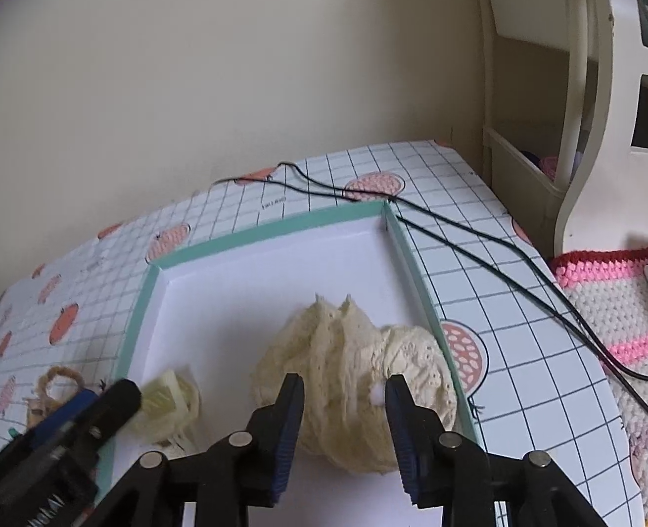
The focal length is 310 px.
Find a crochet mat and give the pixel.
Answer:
[633, 350]

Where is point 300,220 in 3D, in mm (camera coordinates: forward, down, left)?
(263, -38, 21)

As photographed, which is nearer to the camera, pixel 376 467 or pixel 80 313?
pixel 376 467

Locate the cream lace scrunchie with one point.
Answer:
(356,379)

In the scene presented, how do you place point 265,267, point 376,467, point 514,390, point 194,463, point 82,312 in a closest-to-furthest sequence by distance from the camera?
point 194,463
point 376,467
point 514,390
point 265,267
point 82,312

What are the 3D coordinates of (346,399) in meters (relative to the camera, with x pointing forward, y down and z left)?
(0.115, 0.055, -0.009)

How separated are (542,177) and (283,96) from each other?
1.161ft

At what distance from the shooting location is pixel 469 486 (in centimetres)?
4.9

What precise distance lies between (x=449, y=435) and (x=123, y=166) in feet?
1.872

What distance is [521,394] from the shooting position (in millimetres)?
141

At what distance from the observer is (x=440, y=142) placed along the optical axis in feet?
1.285

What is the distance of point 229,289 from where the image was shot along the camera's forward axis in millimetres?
254

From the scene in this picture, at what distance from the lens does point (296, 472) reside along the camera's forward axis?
13.8 centimetres

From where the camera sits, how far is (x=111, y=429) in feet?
0.314

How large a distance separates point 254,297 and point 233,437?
0.173m

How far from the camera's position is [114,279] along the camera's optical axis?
330 millimetres

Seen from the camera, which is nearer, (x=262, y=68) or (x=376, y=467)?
(x=376, y=467)

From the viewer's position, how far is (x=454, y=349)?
0.577 ft

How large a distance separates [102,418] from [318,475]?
11.5cm
